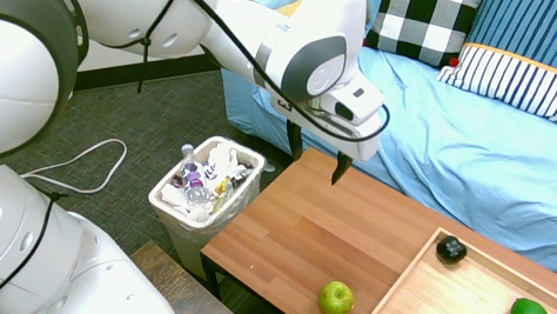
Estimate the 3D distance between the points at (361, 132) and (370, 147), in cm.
4.0
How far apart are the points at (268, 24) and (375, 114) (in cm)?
21.7
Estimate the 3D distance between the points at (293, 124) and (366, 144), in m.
0.16
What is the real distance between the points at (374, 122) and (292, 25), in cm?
20.4
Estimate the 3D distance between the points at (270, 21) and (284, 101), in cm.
21.3
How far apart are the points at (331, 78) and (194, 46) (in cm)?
24.7
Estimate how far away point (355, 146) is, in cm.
71.9
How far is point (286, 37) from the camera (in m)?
0.56
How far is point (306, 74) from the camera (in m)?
0.56
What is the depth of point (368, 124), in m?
0.68
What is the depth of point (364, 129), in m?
0.68
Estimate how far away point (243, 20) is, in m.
0.60
